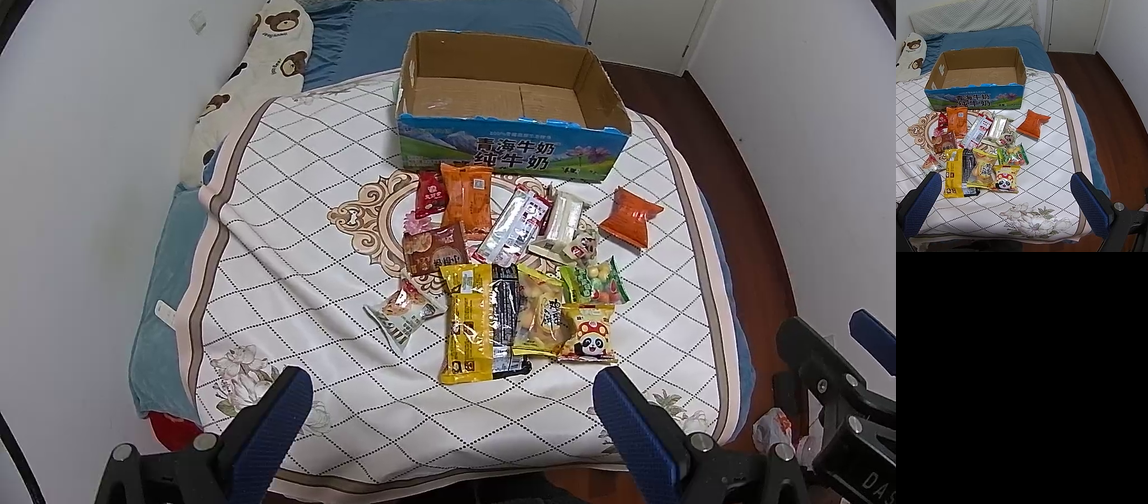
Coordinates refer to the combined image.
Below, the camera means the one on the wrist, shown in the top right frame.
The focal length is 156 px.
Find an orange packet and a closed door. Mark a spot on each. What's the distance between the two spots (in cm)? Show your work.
Orange packet: at (1033, 123), depth ≈ 35.1 cm
Closed door: at (1077, 3), depth ≈ 107.3 cm
Offset across the image ≈ 140.6 cm
Depth offset = 107.3 − 35.1 = 72.2 cm
Straight-line distance = √(offset across the image² + depth offset²) = √(140.6² + 72.2²) = 158.1 cm
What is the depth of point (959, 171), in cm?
30.5
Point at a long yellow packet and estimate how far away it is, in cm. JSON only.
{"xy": [953, 175], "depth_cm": 30.2}
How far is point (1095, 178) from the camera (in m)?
0.299
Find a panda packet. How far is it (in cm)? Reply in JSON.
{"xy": [1005, 179], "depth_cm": 28.5}
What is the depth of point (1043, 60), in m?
1.070
